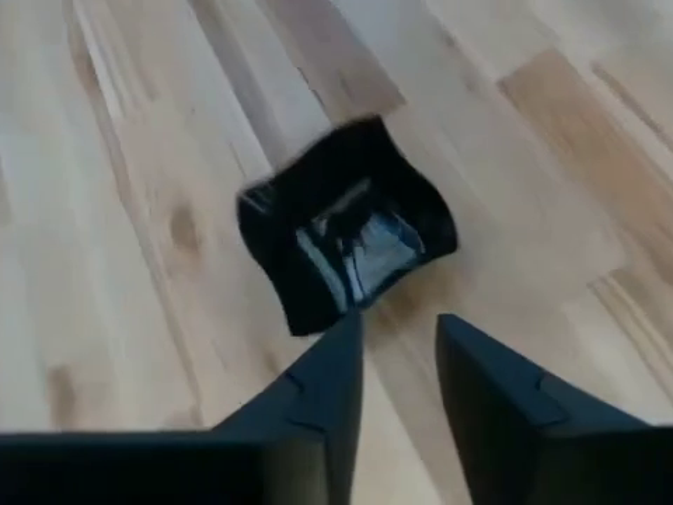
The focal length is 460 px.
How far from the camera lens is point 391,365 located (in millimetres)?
221

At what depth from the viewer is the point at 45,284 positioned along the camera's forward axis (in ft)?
1.001

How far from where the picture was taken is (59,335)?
28.8 cm

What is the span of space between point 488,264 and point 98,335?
0.231m

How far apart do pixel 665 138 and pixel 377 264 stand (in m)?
0.156

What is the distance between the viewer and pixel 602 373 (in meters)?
0.192

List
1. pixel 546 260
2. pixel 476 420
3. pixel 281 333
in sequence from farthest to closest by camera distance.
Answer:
pixel 281 333 > pixel 546 260 > pixel 476 420

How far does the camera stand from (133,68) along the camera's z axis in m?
0.345

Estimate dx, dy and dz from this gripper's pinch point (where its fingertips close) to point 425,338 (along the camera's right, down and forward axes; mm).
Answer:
(27, 24, 112)

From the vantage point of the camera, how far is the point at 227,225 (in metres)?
0.275

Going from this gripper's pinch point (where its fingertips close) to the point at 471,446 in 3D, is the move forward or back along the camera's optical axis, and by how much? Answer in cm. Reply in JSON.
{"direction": "back", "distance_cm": 2.9}

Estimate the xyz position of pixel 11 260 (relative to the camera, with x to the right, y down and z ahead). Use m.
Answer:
(-0.223, 0.005, 0.321)

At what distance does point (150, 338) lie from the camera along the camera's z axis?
26.8cm

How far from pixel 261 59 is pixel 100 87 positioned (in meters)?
0.134

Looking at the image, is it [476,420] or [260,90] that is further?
[260,90]

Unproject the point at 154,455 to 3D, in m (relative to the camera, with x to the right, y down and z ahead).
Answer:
(-0.014, 0.015, 0.035)

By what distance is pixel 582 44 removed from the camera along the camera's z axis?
0.241 m

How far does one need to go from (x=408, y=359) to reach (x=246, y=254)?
0.111 metres

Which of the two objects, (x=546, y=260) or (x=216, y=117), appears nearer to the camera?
(x=546, y=260)

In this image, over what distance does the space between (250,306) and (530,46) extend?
0.709 ft

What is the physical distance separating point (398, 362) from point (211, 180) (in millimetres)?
163

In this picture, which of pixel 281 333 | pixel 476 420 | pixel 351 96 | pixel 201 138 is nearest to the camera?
pixel 476 420

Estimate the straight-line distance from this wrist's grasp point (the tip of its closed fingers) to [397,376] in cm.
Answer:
11.9

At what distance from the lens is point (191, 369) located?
25.4cm

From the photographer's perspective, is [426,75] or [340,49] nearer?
[426,75]

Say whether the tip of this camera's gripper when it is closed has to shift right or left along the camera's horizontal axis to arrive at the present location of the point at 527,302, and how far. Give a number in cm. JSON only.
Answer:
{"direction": "right", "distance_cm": 7.5}

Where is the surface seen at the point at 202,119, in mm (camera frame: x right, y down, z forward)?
(-89, -89, 307)
